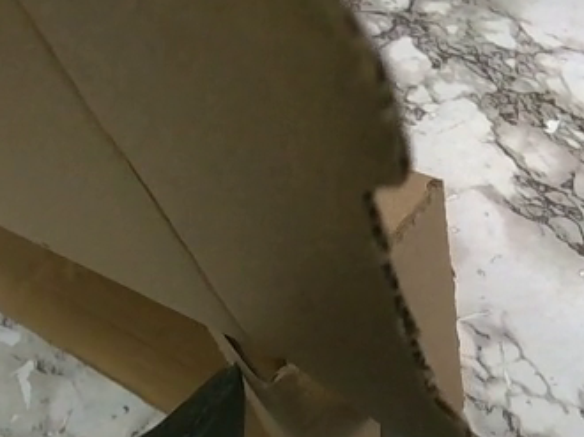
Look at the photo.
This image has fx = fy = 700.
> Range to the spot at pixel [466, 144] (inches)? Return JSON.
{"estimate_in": 11.2}
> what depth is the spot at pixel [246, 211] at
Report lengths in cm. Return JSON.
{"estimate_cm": 7.8}
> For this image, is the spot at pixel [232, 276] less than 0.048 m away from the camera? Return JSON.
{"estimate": false}
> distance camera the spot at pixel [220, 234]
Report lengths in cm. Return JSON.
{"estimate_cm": 8.7}
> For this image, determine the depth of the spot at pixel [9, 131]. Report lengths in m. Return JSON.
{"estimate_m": 0.107}
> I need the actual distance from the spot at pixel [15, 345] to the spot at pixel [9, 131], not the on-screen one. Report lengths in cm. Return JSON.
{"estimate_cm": 17.4}
